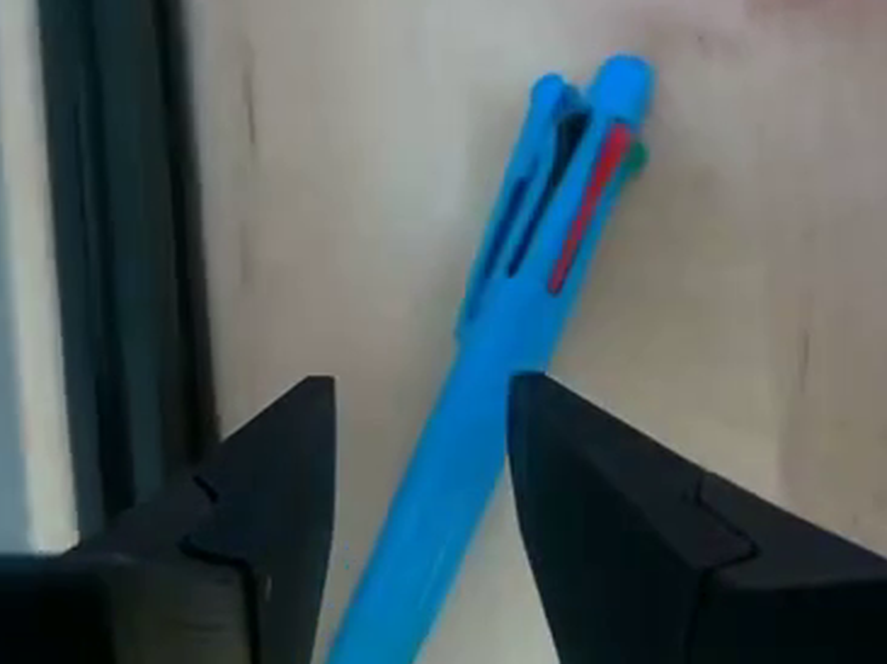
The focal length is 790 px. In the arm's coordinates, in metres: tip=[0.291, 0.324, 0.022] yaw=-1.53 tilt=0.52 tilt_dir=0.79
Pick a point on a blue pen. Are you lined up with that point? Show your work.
Blue pen: pixel (578, 156)
Where the gripper would land: (451, 401)
Error right in the picture ~ 0.020 m
Error up in the picture ~ 0.037 m
Picture right, in the arm's axes = (cos(yaw), sin(yaw)) = (cos(-1.53), sin(-1.53)) = (0.041, -0.999)
Picture up, in the arm's axes = (-sin(yaw), cos(yaw)) = (0.999, 0.041)
Move = error right * picture right + error up * picture up = 0.020 * (0.041, -0.999) + 0.037 * (0.999, 0.041) = (0.038, -0.018) m
Target = tip + move = (0.291, 0.324) + (0.038, -0.018) = (0.329, 0.306) m
Distance to move = sqrt(0.038**2 + (-0.018)**2) = 0.042 m
Lined up (within 0.02 m)? 0.042 >= 0.02, so no
